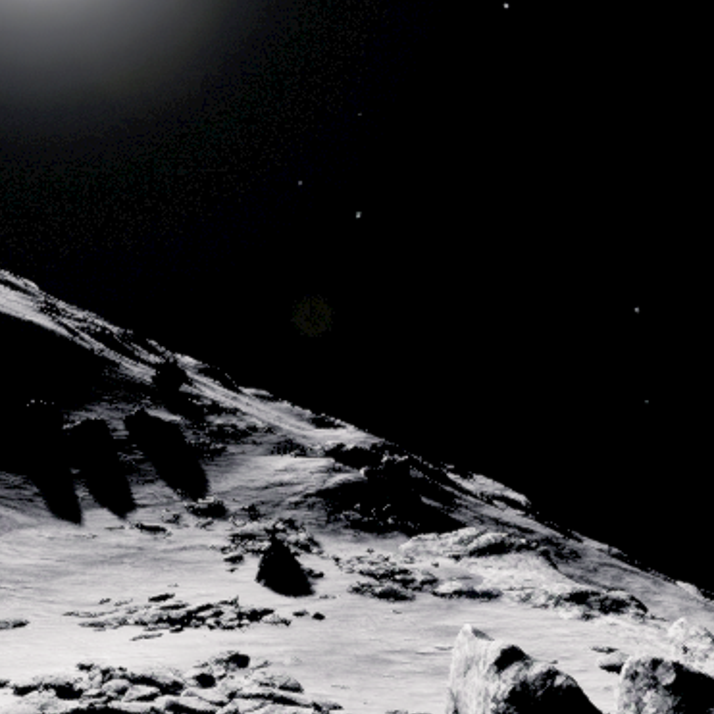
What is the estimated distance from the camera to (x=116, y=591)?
2790 cm

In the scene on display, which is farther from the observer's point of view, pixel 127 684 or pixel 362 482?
pixel 362 482

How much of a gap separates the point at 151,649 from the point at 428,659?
8675 millimetres

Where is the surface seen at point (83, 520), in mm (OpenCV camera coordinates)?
(-17403, 10861, 39243)

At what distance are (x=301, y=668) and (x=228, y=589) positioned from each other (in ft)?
43.2

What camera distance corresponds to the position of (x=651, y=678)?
9704 millimetres

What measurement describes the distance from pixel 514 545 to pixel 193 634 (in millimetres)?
25077

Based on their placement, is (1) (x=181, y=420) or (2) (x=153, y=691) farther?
(1) (x=181, y=420)

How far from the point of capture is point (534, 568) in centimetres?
3584

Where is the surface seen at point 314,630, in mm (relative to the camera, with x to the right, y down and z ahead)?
(-1504, 10051, 21225)

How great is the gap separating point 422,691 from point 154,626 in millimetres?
10853

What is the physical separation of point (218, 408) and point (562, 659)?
56.7 meters

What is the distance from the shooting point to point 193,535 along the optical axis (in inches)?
1516

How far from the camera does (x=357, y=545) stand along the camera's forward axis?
39.9 meters

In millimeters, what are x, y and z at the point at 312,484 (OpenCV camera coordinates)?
(-3522, 10886, 49776)

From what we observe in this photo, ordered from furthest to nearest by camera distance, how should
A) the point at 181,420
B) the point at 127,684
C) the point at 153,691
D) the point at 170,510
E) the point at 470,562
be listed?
1. the point at 181,420
2. the point at 170,510
3. the point at 470,562
4. the point at 127,684
5. the point at 153,691

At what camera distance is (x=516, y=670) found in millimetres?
6984

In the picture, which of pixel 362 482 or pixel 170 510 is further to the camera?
pixel 362 482

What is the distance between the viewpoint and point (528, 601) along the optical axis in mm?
28661

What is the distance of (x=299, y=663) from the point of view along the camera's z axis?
656 inches

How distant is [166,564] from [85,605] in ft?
25.3

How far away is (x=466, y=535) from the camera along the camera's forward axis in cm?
4131

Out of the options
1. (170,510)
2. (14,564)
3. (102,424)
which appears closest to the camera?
(14,564)
